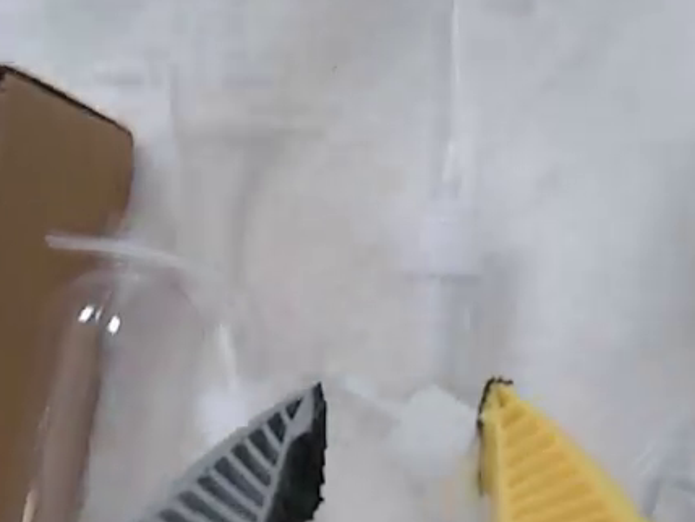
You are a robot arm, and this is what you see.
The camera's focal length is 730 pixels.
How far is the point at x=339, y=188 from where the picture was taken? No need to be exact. Roughly 0.21 m from the viewpoint.
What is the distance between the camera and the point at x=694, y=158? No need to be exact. 0.17 m.
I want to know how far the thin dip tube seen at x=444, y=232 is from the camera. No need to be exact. Close to 0.19 m.
